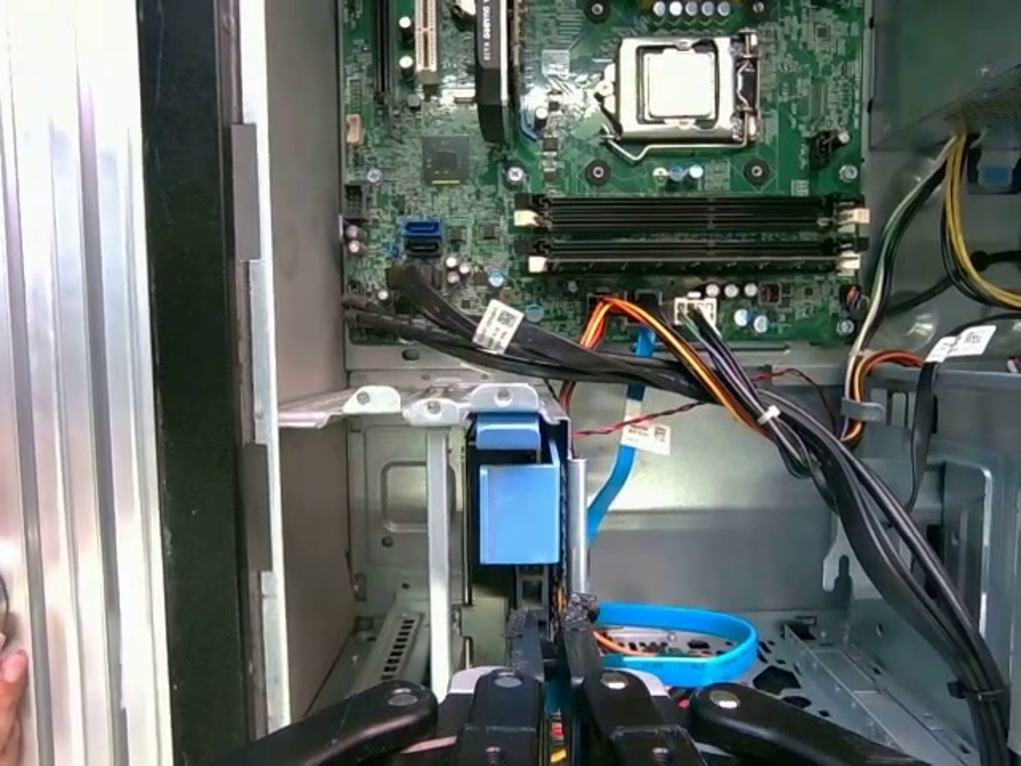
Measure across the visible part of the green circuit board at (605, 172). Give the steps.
True size ≈ 24.1 cm
Opposite edges: (343, 172), (857, 172)
Size in the image = 857 - 343 = 514 px
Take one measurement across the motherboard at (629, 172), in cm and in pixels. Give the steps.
True size ≈ 24.1 cm
Opposite edges: (343, 172), (859, 172)
Size in the image = 859 - 343 = 516 px
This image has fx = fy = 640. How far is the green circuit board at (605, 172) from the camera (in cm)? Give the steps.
Depth = focal length × true size / size in the image = 640 × 24.1 / 514 = 30.0 cm
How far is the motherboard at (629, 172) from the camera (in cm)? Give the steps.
Depth = focal length × true size / size in the image = 640 × 24.1 / 516 = 29.9 cm
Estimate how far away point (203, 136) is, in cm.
14.2
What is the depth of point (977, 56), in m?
0.234
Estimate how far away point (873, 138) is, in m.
0.299
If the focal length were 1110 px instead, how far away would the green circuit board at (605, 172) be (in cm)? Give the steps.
Depth = focal length × true size / size in the image = 1110 × 24.1 / 514 = 52.0 cm
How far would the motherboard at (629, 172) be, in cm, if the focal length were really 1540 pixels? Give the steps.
Depth = focal length × true size / size in the image = 1540 × 24.1 / 516 = 71.9 cm
